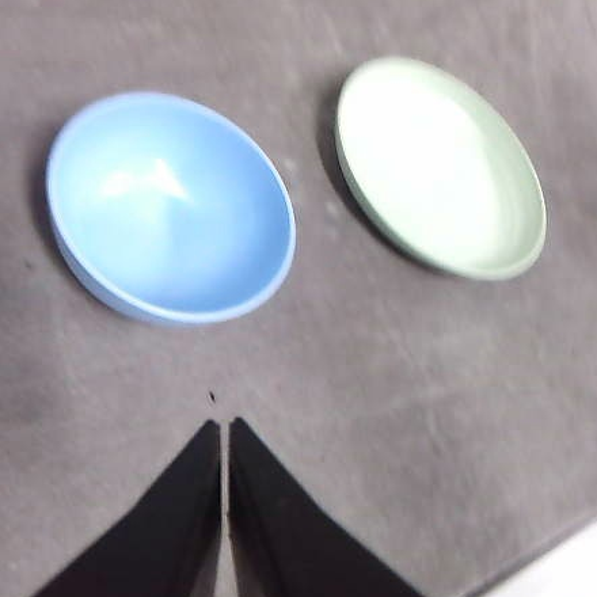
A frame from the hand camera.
Distance between end-effector fingertips and the bowl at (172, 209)?
Answer: about 27.3 cm
